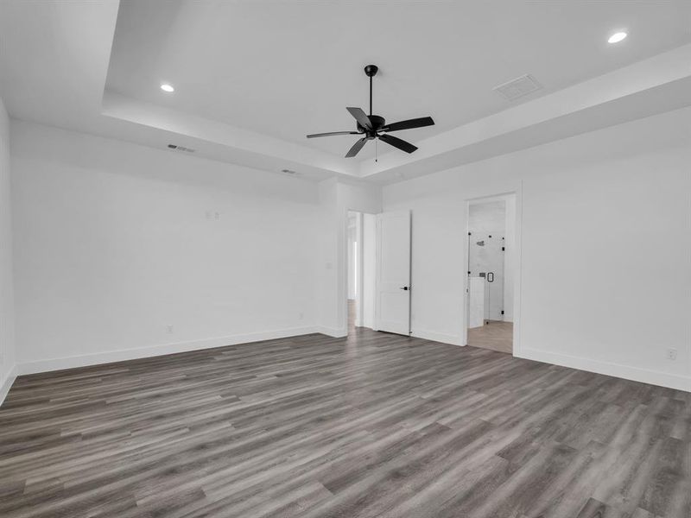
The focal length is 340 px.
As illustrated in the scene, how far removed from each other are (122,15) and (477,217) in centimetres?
828

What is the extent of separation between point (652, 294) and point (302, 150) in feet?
16.9

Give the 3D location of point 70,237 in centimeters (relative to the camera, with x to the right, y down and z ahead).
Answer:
(-358, -28, 440)

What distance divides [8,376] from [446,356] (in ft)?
17.6

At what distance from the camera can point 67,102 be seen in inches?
144

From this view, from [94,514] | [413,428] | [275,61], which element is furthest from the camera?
[275,61]

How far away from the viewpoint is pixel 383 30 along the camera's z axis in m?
2.94

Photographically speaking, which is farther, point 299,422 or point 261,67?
point 261,67

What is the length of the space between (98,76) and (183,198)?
7.46 ft

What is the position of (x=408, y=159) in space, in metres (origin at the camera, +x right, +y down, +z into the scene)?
(1.04, -1.66, 5.63)

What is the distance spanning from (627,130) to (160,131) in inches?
231

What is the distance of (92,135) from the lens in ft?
15.0

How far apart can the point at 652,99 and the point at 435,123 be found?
2.32m

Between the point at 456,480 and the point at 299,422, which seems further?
the point at 299,422

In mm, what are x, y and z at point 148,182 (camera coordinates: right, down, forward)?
(-2904, -1130, 5004)

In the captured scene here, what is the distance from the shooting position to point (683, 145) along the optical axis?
374 centimetres

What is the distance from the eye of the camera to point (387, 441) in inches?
102

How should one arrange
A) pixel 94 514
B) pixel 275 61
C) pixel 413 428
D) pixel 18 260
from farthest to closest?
pixel 18 260, pixel 275 61, pixel 413 428, pixel 94 514

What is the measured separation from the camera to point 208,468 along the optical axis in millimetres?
2244

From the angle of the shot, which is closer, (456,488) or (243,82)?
(456,488)

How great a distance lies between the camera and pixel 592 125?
418 centimetres

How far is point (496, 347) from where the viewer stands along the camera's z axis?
5664 mm

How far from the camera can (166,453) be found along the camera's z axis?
242 centimetres
